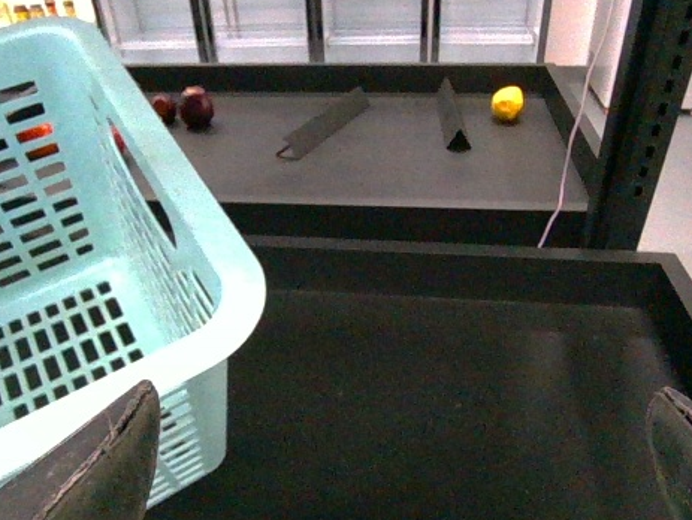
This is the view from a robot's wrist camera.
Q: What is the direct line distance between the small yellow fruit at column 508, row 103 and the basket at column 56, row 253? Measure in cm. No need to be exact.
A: 108 cm
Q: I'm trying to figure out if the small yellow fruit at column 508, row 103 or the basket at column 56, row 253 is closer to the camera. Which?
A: the basket
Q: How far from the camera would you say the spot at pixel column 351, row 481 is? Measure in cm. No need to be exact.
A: 55 cm
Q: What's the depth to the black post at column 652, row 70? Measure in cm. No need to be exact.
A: 64 cm
